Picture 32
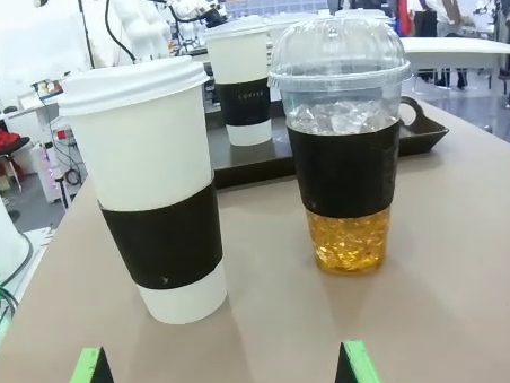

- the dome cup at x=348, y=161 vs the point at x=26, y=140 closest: dome cup at x=348, y=161
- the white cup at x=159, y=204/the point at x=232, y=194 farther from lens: point at x=232, y=194
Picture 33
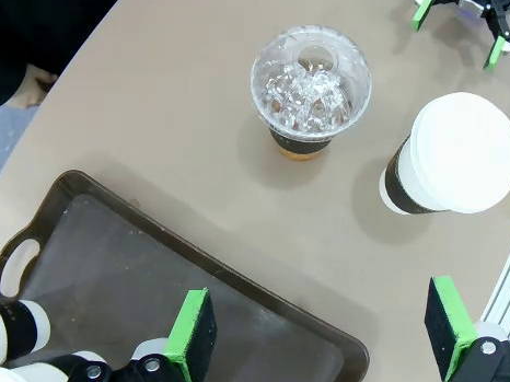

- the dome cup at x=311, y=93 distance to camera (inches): 10.3
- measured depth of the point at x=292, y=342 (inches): 15.6
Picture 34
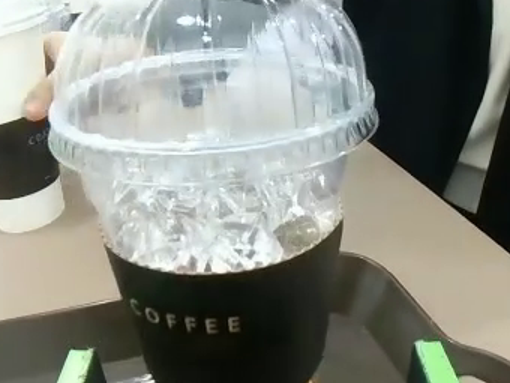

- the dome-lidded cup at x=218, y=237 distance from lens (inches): 5.2
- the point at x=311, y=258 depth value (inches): 5.8
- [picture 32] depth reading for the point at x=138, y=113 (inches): 7.7
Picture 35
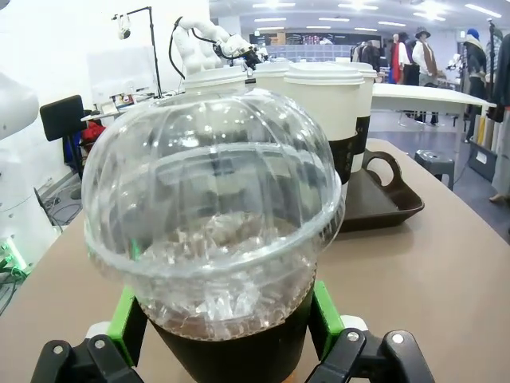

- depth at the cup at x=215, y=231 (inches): 2.5
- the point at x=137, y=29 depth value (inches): 77.3
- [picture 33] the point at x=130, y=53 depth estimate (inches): 18.1
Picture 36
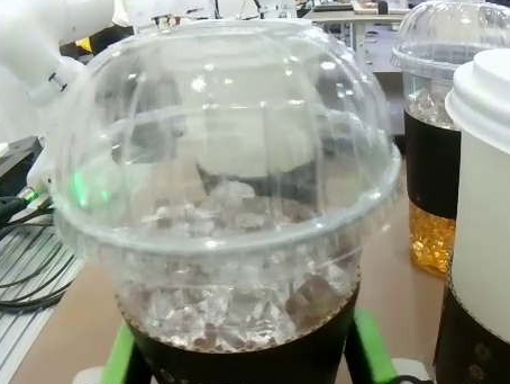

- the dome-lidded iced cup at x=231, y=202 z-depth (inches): 3.0
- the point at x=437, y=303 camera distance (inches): 9.3
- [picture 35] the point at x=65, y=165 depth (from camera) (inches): 118.8
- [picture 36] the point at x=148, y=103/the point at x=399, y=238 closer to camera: point at x=148, y=103
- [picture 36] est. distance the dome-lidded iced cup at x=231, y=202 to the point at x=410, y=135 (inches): 7.2
